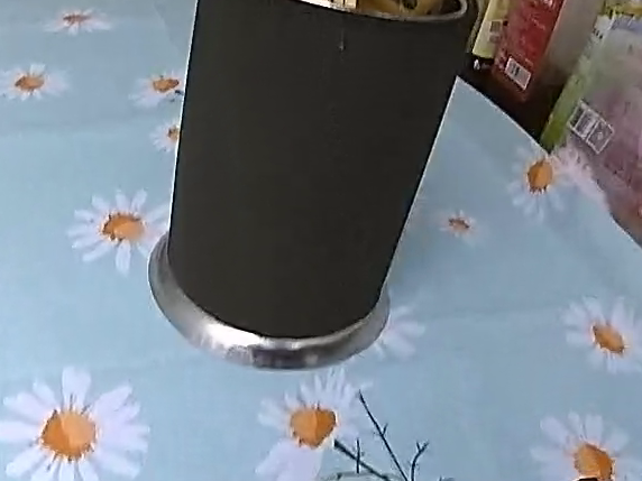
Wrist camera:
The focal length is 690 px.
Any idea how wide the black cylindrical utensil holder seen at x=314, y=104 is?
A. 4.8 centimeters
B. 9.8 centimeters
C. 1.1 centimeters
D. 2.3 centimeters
B. 9.8 centimeters
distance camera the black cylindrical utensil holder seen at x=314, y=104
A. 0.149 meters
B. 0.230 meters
B. 0.230 meters
